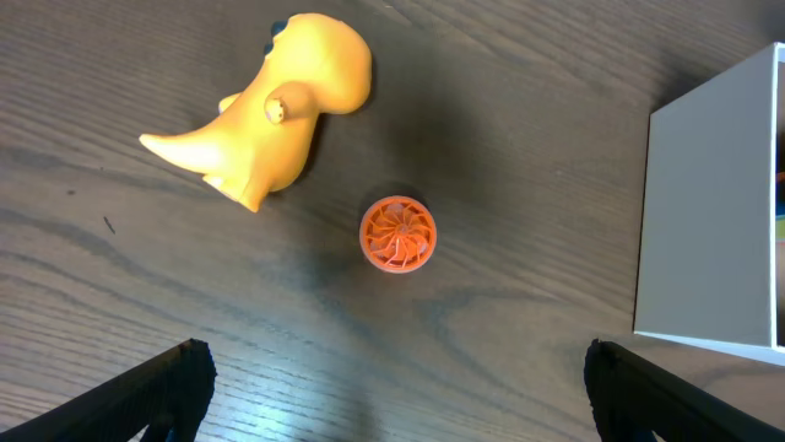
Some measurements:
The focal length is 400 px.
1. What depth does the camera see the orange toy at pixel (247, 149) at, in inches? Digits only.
8.8
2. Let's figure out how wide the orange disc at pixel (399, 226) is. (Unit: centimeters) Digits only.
5.1
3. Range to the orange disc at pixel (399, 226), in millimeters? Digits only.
262
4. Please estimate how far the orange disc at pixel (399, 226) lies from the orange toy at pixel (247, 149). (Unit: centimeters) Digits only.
10.4
